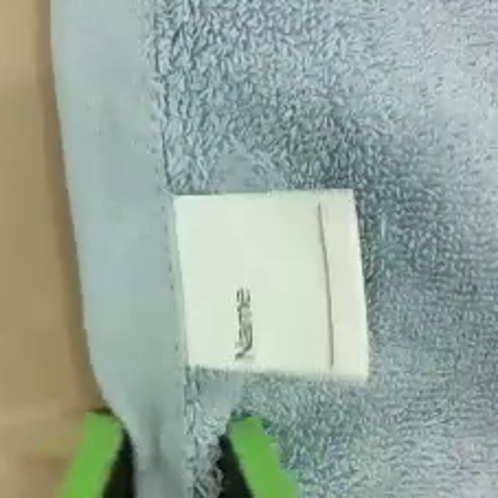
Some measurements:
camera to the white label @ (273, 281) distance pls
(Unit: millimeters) 138
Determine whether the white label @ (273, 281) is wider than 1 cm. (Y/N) Y
